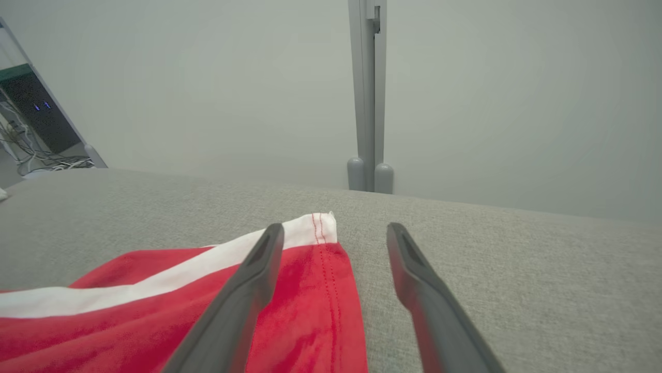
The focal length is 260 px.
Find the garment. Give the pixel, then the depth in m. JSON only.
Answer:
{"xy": [310, 305], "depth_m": 0.140}

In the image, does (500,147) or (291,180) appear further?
(291,180)

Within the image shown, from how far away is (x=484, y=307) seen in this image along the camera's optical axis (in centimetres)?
14.2

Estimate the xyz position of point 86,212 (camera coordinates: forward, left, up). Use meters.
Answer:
(0.274, 0.269, -0.006)

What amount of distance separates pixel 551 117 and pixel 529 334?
15.68 inches

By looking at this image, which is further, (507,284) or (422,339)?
(507,284)

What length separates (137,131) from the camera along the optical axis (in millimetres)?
742

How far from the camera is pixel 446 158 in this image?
476 mm

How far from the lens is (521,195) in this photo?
46.6 centimetres

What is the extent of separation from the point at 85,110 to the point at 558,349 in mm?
1141

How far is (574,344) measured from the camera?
4.79 inches

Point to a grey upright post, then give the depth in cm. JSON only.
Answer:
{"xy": [369, 104], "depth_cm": 48.4}

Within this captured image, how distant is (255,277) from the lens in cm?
7.8

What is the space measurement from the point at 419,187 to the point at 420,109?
0.161 metres

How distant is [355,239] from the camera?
0.197 m

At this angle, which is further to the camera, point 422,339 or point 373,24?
point 373,24

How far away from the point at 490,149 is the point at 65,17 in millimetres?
990

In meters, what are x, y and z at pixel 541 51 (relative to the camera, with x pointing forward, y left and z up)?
(0.335, -0.288, 0.213)

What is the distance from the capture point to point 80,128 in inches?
32.46
